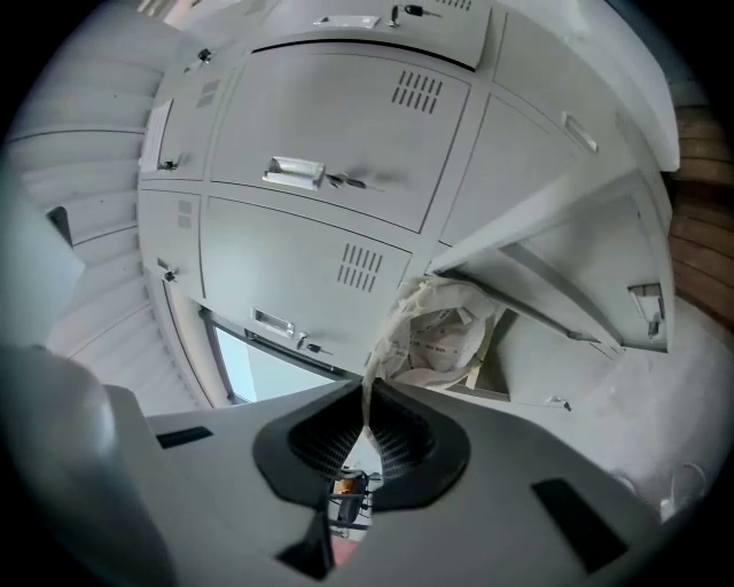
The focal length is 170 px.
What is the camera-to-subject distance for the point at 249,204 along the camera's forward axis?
0.246 m

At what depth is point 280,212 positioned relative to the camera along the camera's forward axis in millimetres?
248

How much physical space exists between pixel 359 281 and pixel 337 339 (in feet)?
0.425

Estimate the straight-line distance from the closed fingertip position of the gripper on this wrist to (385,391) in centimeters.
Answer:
2.5

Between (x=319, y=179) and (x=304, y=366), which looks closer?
(x=319, y=179)

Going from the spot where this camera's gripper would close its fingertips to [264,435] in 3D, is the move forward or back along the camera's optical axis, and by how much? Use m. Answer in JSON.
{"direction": "back", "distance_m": 0.061}

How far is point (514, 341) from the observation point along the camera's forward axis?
0.403 meters

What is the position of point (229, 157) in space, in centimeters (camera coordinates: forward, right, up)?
(21.2, -25.2, 24.9)

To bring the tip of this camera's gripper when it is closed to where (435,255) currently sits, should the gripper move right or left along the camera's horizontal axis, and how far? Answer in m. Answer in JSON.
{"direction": "right", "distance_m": 0.106}

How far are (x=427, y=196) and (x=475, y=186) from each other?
0.074 meters

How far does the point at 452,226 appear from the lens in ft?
0.748

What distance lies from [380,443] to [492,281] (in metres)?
0.254

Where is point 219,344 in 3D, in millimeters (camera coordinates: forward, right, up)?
(1616, -1749, -576)

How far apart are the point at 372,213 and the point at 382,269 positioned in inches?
3.37

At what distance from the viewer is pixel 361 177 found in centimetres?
21.6

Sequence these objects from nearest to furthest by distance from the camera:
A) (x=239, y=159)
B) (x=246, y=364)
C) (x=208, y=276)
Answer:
(x=239, y=159)
(x=208, y=276)
(x=246, y=364)

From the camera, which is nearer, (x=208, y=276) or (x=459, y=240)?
(x=459, y=240)

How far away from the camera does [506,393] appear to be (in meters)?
0.380

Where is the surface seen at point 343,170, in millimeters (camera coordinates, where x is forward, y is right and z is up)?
(214, -37, 179)

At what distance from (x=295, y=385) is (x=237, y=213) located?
1.777 meters

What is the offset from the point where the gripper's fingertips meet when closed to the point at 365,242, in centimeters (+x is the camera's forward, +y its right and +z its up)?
(14.7, 0.1, 13.3)

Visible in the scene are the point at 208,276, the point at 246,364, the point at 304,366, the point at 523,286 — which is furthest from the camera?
the point at 246,364

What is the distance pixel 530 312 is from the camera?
0.838ft

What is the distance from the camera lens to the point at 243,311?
0.339 meters

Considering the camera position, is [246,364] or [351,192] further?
[246,364]

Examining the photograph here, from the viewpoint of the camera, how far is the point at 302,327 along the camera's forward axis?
1.081 feet

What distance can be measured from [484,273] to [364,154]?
0.233 metres
